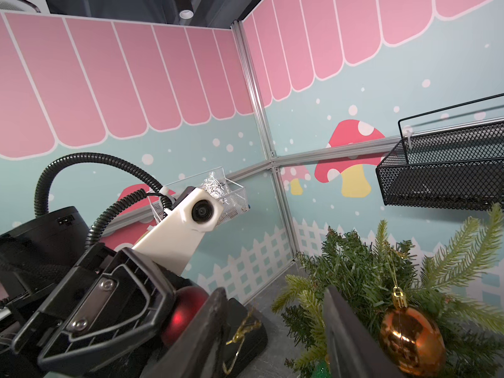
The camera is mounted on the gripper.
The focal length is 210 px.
Does the end effector have to travel left to line up with the dark red ball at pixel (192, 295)? Reply YES or NO.
Answer:
YES
How much more forward travel do the fingers need to be level with the dark red ball?
Answer:
0.013 m
